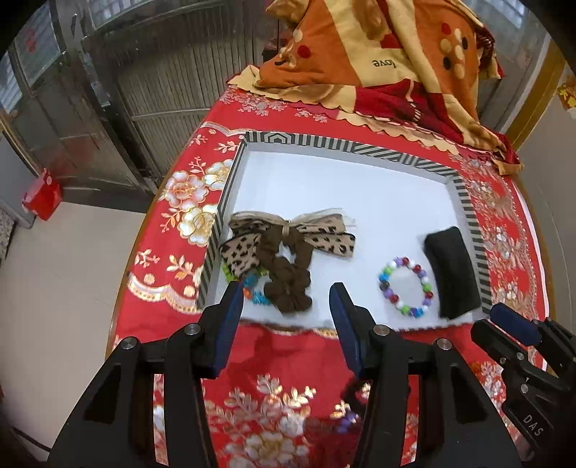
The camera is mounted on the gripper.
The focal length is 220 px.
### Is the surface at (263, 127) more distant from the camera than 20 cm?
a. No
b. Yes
b

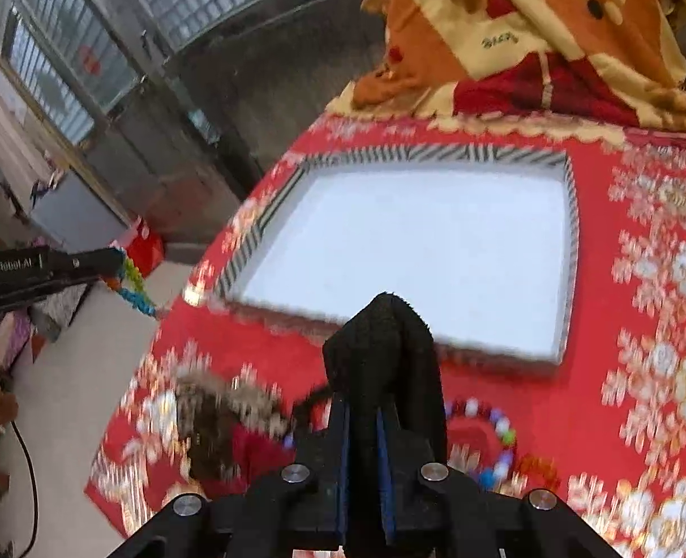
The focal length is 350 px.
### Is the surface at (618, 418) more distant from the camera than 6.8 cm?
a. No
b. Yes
b

